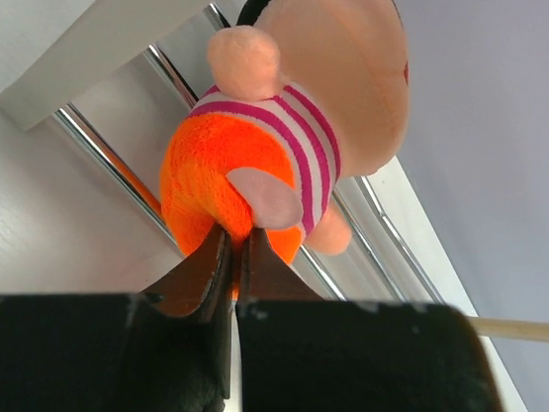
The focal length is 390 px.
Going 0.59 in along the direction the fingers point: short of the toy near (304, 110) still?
yes
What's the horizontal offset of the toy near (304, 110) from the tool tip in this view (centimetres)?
right by 2.3
